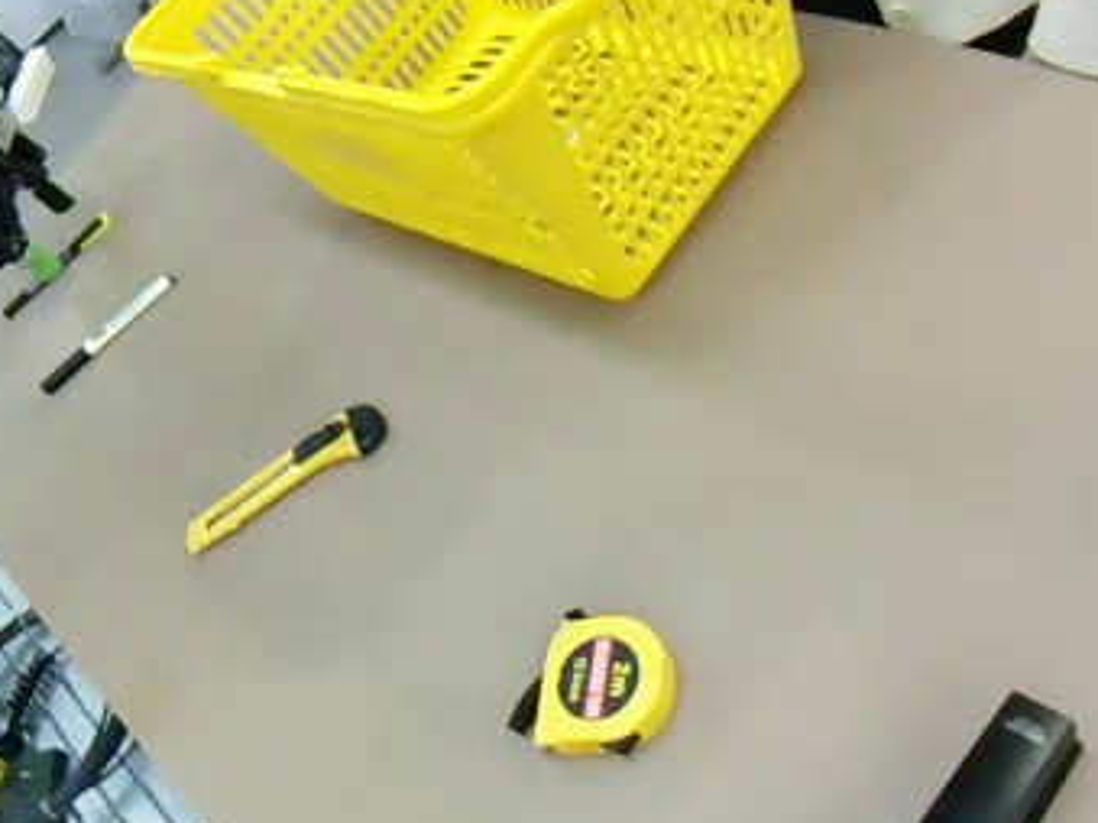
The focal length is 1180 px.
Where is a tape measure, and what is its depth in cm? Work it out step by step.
Pixel: (597, 698)
Opposite edges: (570, 754), (639, 622)
Apparent span = sqrt((639 - 570)^2 + (754 - 622)^2) = 149 px
Real span ≈ 6.4 cm
Distance = focal length * real span / apparent span = 1180 * 6.4 / 149 = 50.7 cm
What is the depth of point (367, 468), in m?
0.67
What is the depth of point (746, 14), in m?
0.56
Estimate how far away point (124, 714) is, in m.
0.68
